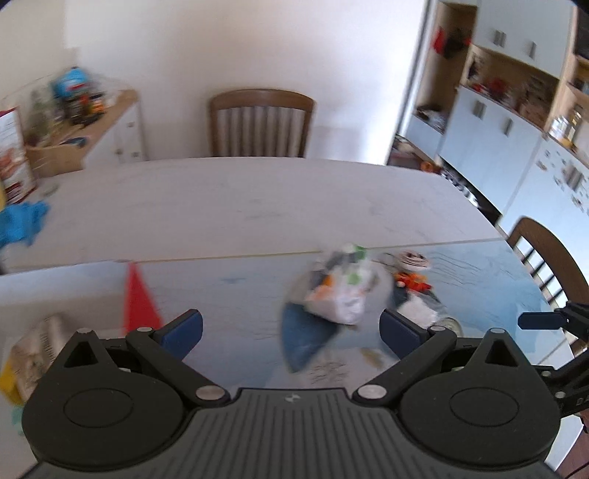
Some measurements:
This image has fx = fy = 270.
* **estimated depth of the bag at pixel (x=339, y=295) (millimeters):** 301
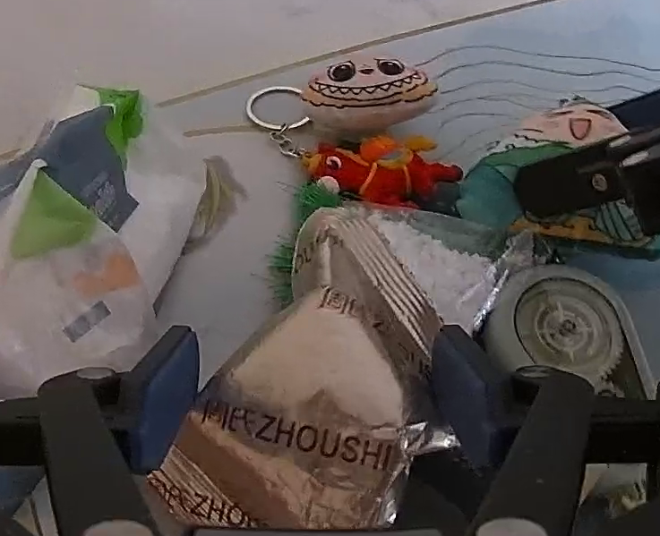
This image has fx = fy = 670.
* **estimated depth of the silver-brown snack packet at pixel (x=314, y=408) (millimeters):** 154
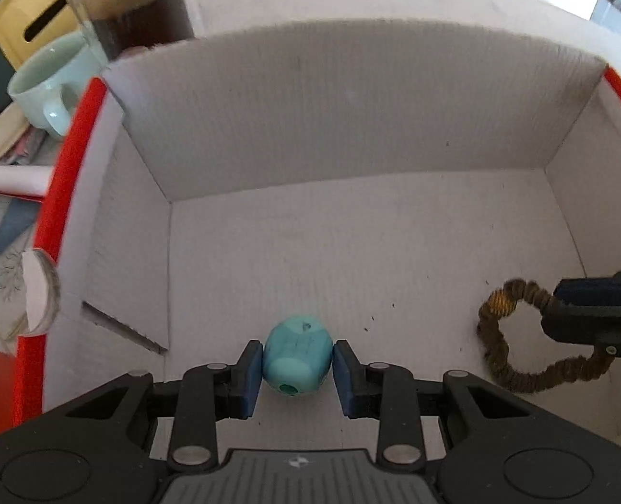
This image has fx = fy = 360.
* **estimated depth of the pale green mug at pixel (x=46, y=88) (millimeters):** 193
